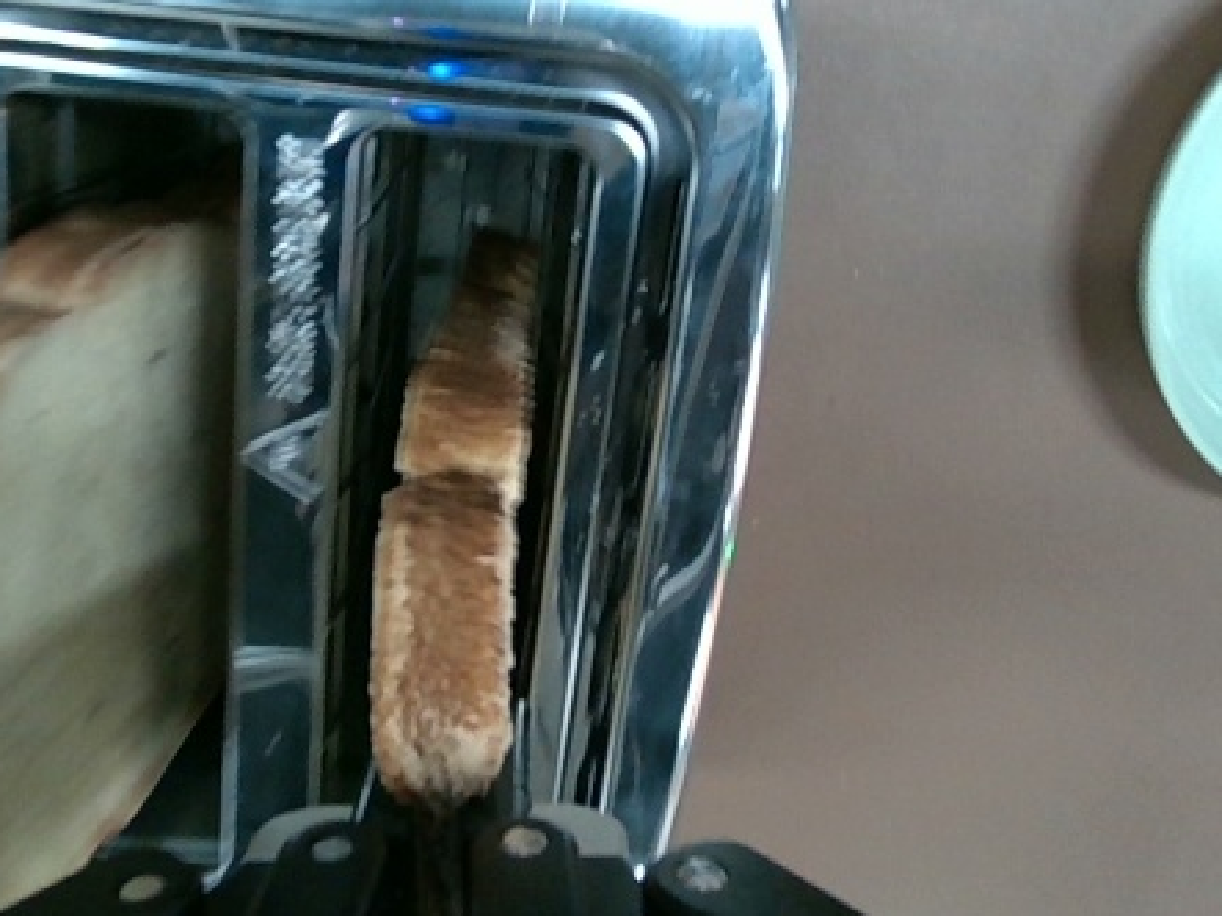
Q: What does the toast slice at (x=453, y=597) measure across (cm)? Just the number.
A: 1.7
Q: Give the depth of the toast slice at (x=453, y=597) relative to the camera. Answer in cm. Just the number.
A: 13.0
